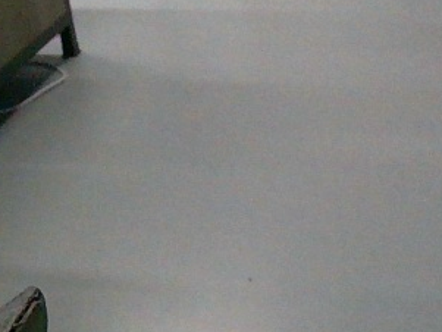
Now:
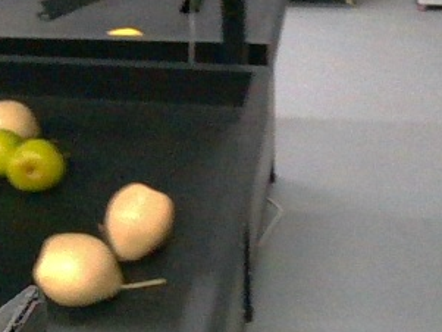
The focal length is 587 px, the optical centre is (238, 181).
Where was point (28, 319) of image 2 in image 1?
on the gripper
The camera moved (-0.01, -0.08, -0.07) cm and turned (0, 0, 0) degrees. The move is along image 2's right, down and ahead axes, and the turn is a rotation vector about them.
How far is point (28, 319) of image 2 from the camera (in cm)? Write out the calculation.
In image 1: it moves with the camera, so can't triangulate
Depth: about 9.1 cm
